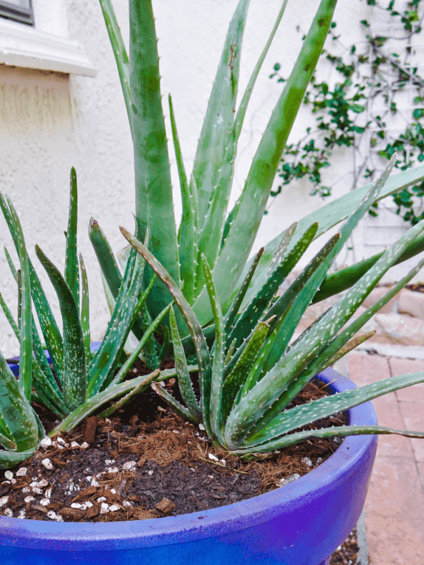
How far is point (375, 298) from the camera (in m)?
2.718
